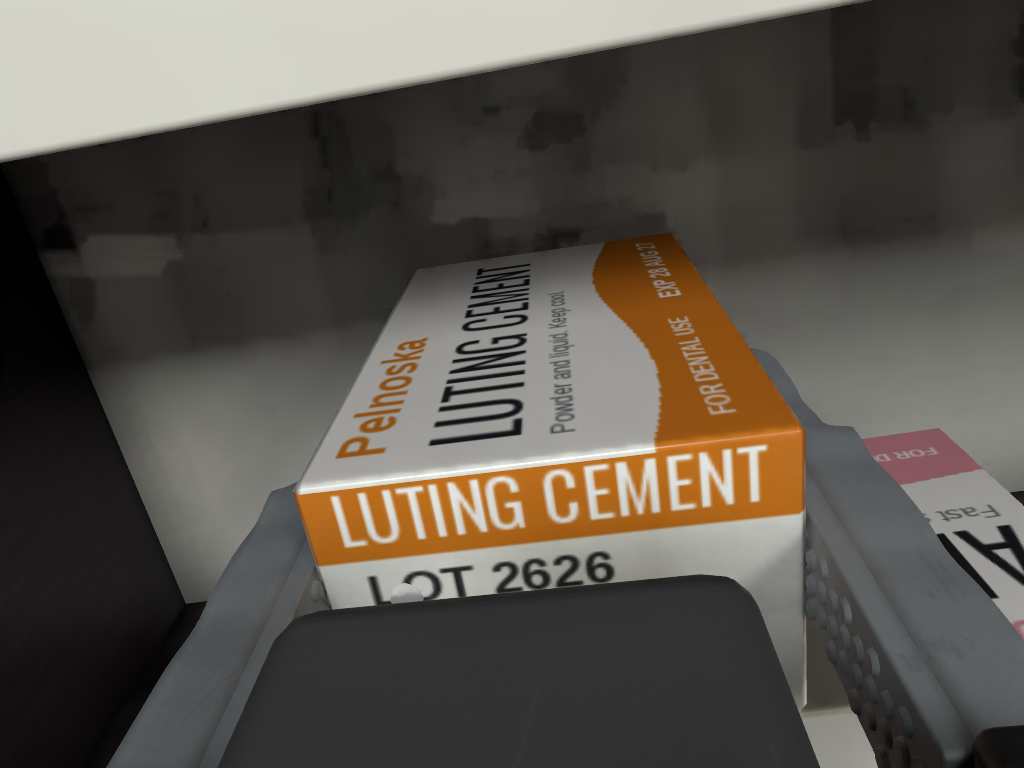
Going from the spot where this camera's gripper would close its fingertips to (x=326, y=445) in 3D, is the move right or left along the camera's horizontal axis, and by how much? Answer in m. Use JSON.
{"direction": "left", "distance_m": 0.037}

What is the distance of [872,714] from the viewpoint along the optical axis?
0.09 meters

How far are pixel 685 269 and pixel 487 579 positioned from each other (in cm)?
8.8

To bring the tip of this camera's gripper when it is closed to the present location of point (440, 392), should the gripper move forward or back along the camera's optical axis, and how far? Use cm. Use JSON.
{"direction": "back", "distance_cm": 4.2}

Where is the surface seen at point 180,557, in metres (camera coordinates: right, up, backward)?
(-0.204, -0.107, -0.477)

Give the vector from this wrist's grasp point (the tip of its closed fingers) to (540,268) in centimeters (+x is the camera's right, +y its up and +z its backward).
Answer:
(-0.3, 3.3, -1.8)

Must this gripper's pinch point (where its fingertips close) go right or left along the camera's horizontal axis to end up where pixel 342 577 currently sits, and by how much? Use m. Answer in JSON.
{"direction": "left", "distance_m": 0.034}

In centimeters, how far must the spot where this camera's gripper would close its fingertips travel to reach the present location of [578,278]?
3.0

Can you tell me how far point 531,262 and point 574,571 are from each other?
0.10m

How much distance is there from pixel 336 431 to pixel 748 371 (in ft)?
0.21

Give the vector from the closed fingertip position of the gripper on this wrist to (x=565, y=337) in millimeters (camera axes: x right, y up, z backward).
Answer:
(0, 14, 27)

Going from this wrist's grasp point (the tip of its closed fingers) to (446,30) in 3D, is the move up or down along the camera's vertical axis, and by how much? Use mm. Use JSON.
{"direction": "up", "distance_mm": 40}

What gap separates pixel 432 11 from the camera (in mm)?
76

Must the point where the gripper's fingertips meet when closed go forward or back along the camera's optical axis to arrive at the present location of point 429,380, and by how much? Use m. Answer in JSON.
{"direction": "back", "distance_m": 0.036}

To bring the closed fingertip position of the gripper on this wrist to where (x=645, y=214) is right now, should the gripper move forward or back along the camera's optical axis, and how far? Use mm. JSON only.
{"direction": "forward", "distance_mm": 221}

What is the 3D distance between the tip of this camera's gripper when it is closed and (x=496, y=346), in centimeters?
3.1

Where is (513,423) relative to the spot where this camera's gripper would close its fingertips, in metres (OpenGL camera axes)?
(-0.009, -0.001, 0.056)

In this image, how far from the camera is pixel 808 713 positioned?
0.14 metres

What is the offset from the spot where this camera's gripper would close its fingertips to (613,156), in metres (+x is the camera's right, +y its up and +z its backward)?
(0.040, 0.116, -0.210)

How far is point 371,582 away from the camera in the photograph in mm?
111
